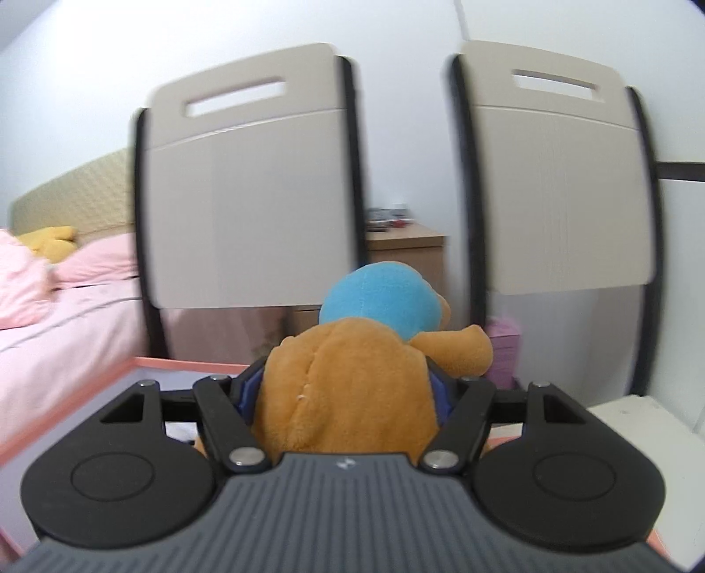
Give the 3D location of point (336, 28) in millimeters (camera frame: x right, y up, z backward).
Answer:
(-29, 1011, -1014)

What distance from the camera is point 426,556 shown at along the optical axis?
0.109 ft

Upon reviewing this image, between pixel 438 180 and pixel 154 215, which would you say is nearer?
pixel 154 215

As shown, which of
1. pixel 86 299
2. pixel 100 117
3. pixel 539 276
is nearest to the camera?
pixel 539 276

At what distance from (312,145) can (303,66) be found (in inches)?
4.44

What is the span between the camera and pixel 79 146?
1.150 meters

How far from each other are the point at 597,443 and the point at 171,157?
0.486 meters

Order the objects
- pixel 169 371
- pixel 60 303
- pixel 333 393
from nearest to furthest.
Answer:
pixel 333 393 < pixel 169 371 < pixel 60 303

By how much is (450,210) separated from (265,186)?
94.3 centimetres

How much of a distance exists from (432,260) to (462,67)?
53.3 cm

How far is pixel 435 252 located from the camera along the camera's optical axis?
0.801 metres

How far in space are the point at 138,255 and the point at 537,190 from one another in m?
0.531

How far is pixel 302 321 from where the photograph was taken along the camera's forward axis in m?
0.850

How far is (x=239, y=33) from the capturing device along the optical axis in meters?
1.032

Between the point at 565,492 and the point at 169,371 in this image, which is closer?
the point at 565,492

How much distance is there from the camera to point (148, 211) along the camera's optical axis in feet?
1.296

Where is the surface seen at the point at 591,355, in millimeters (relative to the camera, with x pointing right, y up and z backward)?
(532, -153, -551)

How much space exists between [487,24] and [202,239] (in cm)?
136.2

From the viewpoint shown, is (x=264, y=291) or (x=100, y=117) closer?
(x=264, y=291)

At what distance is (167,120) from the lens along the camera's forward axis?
0.375m

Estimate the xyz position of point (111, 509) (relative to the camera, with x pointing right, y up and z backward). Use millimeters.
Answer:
(-35, -34, -32)

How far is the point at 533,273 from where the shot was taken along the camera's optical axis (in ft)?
1.139

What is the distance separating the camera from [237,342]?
721mm
